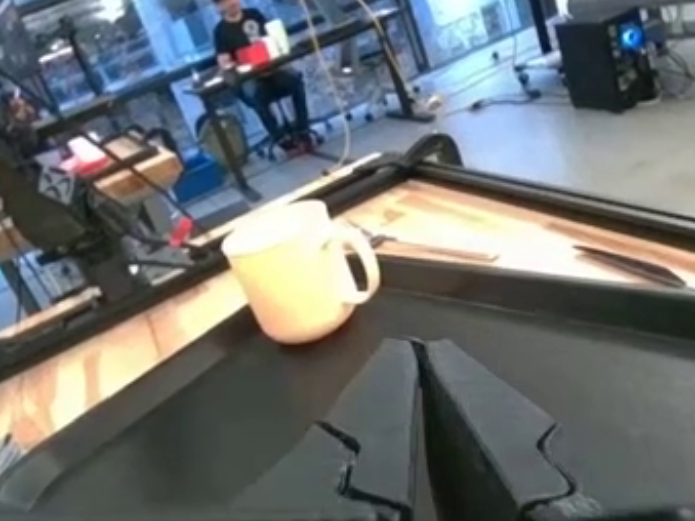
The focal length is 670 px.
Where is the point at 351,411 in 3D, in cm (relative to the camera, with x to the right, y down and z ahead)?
(0.1, 1.8, 7.9)

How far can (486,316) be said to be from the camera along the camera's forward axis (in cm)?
46.9

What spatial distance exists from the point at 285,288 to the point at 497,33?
5112mm

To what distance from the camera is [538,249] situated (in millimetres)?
530

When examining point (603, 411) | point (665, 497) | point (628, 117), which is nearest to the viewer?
point (665, 497)

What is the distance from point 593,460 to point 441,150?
0.545 metres

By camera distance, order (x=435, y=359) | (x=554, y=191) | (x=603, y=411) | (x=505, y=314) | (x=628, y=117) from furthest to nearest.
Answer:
1. (x=628, y=117)
2. (x=554, y=191)
3. (x=505, y=314)
4. (x=603, y=411)
5. (x=435, y=359)

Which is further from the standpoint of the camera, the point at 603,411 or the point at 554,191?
the point at 554,191

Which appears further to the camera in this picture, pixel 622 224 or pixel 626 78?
pixel 626 78

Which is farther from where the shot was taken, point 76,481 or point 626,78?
point 626,78

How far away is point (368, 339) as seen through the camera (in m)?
0.500

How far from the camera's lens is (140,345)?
2.122 ft

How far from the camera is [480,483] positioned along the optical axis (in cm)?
7.0

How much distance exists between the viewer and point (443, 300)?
20.12 inches

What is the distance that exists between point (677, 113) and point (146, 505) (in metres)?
3.140

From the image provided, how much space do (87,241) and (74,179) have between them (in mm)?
66

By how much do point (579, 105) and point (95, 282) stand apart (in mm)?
3277

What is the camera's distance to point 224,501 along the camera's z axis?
38.6 centimetres

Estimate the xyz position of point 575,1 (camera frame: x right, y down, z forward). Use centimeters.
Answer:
(123.6, -140.6, 356.1)

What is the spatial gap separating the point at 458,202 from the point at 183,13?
14.123 feet

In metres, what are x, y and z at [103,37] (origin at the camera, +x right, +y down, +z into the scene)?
(-1.591, -1.456, 4.392)

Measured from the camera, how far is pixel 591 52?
3261mm

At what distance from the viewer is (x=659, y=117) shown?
300.3cm
